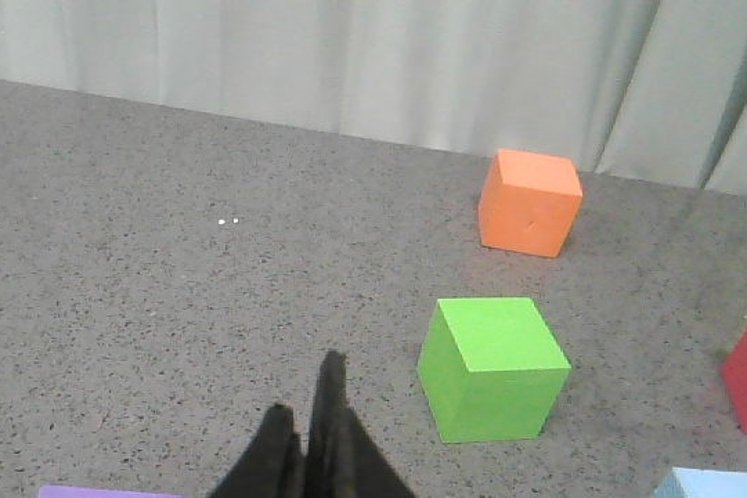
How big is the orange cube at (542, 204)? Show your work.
Actual size ≈ 8.0 cm
Endpoints: (481, 193), (578, 211)
Apparent size = √((578 − 481)² + (211 − 193)²) = 99 px
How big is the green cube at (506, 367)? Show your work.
Actual size ≈ 9.3 cm
Endpoints: (419, 372), (569, 364)
Apparent size = √((569 − 419)² + (372 − 364)²) = 150 px
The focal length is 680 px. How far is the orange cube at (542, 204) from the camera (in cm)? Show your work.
Distance from the camera = focal length × actual size / apparent size = 680 × 8.0 / 99 = 54.9 cm
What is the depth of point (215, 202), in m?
0.571
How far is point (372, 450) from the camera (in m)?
0.102
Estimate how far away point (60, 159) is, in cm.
59.4
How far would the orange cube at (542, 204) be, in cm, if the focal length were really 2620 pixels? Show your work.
Distance from the camera = focal length × actual size / apparent size = 2620 × 8.0 / 99 = 211.7 cm
